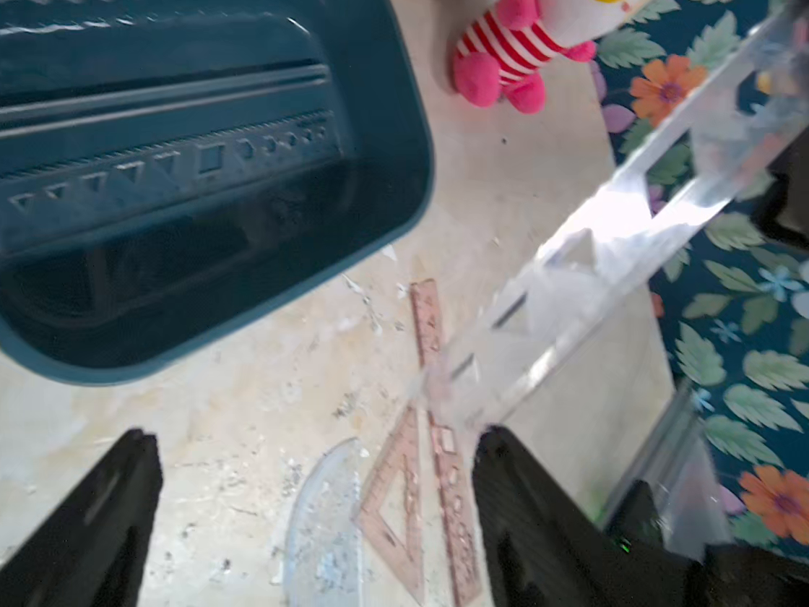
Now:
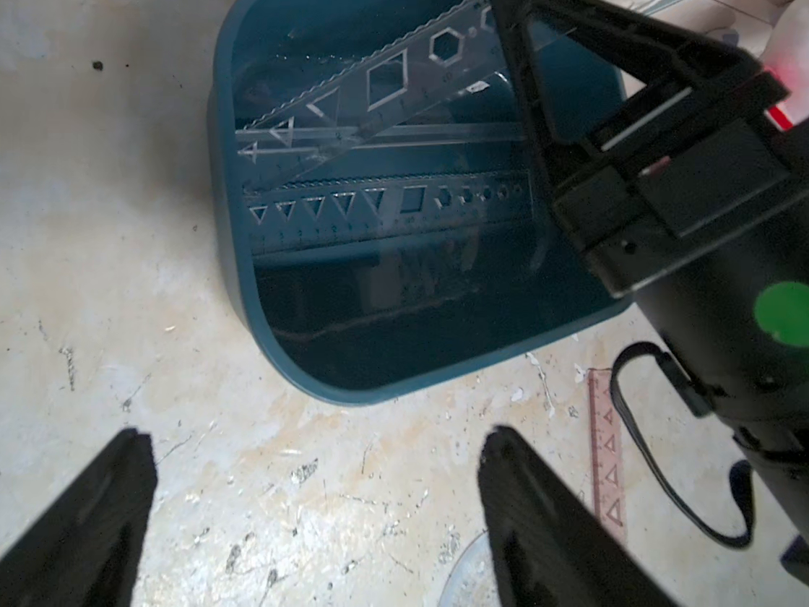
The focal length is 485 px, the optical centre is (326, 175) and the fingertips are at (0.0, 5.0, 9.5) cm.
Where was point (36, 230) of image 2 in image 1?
out of view
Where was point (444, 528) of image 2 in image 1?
[284, 464]
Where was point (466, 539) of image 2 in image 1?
[308, 467]
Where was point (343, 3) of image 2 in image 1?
out of view
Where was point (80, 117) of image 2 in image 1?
out of view
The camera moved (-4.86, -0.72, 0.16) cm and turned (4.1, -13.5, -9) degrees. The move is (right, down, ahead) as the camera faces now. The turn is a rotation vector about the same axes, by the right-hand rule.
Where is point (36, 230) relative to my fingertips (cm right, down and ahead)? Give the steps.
In image 1: out of view, so can't triangulate
Estimated depth ≈ 19.8 cm
Right of the camera ≈ -11.8 cm
Down from the camera ≈ 2.1 cm
Offset = (right, down, depth) - fingertips = (-11.8, 2.1, 19.8) - (0.0, 5.0, 9.5) = (-11.8, -2.9, 10.3) cm
Between the fingers? no
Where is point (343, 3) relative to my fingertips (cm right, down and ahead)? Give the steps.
In image 1: out of view, so can't triangulate
Estimated depth ≈ 21.6 cm
Right of the camera ≈ 0.8 cm
Down from the camera ≈ -7.2 cm
Offset = (right, down, depth) - fingertips = (0.8, -7.2, 21.6) - (0.0, 5.0, 9.5) = (0.8, -12.2, 12.1) cm
Between the fingers? no
